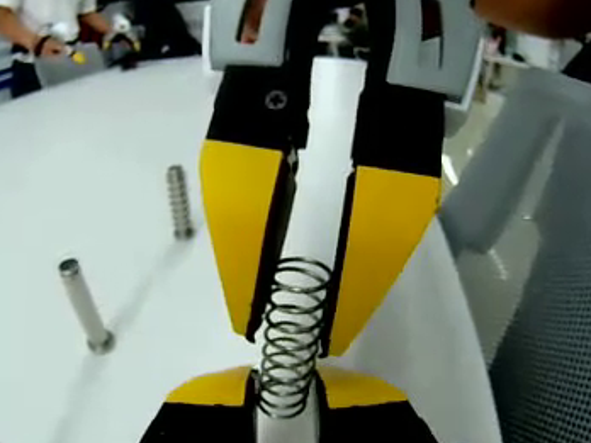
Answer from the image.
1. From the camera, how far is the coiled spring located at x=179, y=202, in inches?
Around 9.9 in.
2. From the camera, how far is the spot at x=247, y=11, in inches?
Around 3.6 in.
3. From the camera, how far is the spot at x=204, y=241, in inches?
Around 10.6 in.
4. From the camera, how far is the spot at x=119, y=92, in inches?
Around 32.5 in.
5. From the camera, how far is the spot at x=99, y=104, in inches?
Around 27.8 in.
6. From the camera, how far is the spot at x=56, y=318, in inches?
Around 7.4 in.
